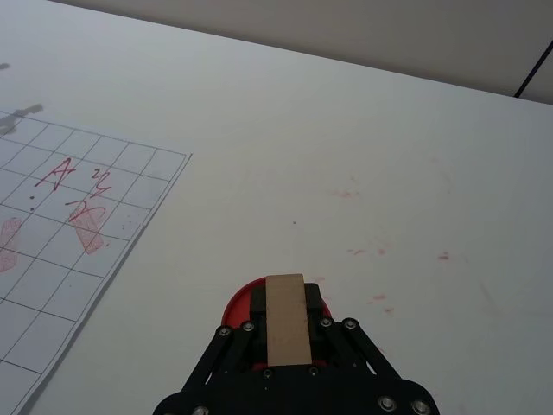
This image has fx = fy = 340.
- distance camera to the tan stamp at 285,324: 14 cm
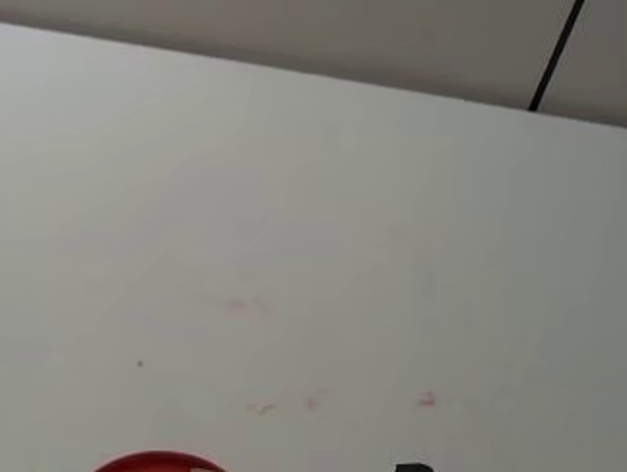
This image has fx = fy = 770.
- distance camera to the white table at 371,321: 31 cm
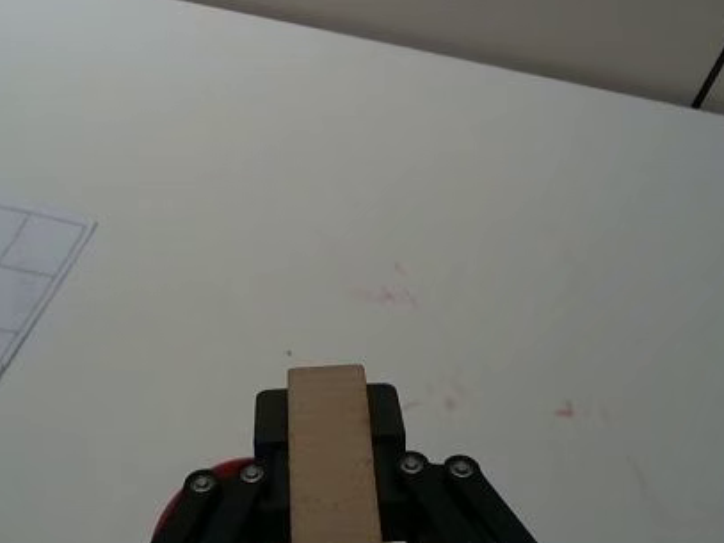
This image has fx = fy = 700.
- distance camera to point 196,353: 26 cm
